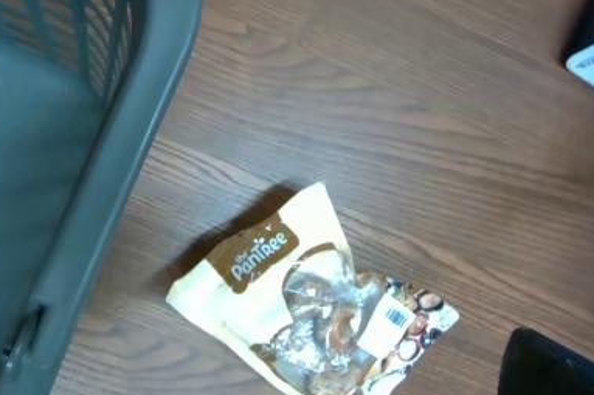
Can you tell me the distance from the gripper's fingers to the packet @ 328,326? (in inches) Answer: 13.5
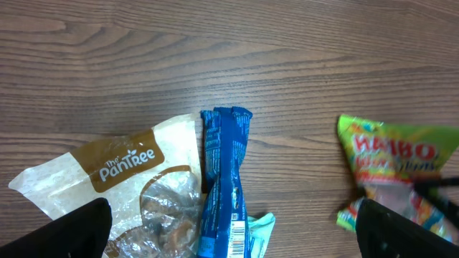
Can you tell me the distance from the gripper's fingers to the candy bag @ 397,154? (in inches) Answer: 12.3
